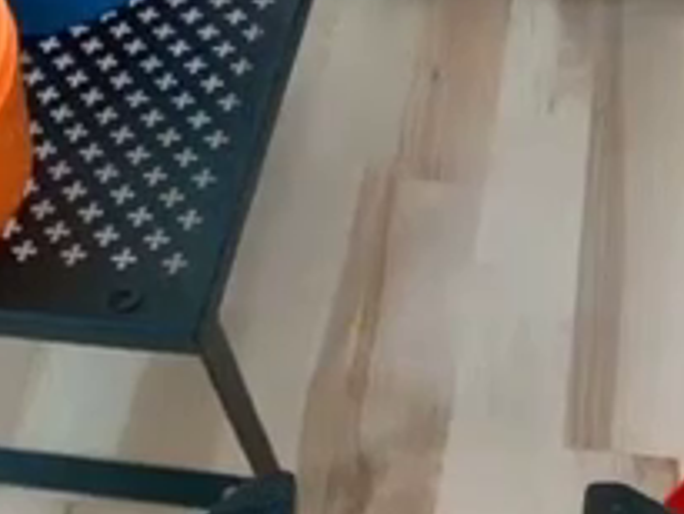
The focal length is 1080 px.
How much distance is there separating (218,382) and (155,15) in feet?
0.440

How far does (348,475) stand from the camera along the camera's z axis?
1.353 ft

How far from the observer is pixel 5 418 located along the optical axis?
44.7cm

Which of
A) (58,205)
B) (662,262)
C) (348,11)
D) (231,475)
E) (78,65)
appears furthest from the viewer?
(348,11)

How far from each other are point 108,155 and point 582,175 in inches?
9.05

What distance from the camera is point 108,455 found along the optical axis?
0.431 meters

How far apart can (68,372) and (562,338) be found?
20.7cm

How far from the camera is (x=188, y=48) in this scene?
36.8 cm

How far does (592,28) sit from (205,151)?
272 mm

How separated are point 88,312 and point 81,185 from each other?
5.0 centimetres

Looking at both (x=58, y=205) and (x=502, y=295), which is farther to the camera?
(x=502, y=295)

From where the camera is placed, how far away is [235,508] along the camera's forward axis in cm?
9.5

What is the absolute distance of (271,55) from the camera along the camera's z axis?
360 millimetres

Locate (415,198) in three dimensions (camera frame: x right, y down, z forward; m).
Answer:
(0.033, -0.026, 0.490)

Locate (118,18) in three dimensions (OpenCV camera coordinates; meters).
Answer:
(-0.078, -0.082, 0.382)

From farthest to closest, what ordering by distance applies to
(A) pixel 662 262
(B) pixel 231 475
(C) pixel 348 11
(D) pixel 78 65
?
1. (C) pixel 348 11
2. (A) pixel 662 262
3. (B) pixel 231 475
4. (D) pixel 78 65

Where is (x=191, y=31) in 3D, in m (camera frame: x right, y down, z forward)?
(-0.051, -0.075, 0.371)

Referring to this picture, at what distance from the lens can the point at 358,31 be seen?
0.559m

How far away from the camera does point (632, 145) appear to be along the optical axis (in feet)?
1.613

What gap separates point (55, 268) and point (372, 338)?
0.166 metres

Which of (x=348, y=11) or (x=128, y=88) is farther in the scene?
(x=348, y=11)

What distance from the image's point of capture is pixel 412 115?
0.521m

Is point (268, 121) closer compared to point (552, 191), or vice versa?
point (268, 121)
